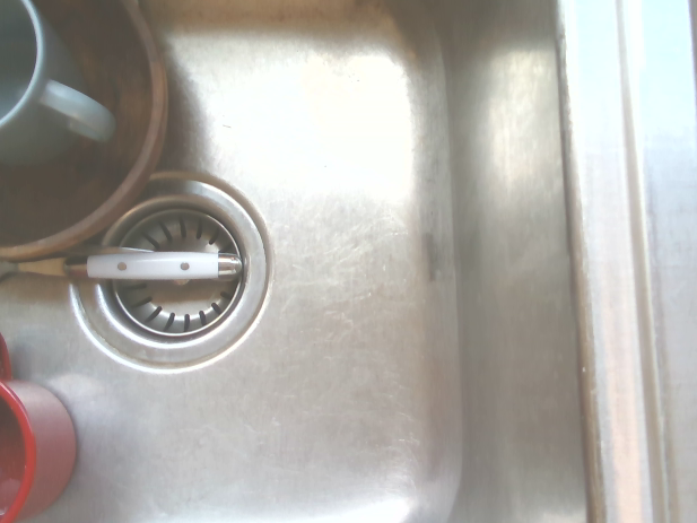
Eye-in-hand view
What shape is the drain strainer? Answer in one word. Round
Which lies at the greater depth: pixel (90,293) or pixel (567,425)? That would be pixel (90,293).
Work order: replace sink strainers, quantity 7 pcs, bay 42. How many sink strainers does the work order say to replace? The work order says to replace 7 sink strainers.
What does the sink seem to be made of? Stainless steel
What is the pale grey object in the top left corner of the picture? It is a mug with a handle.
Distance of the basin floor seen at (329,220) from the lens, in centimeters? Estimated at 42 centimetres.
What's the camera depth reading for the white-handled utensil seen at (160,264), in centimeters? The white-handled utensil seen at (160,264) sits about 41 centimetres away.
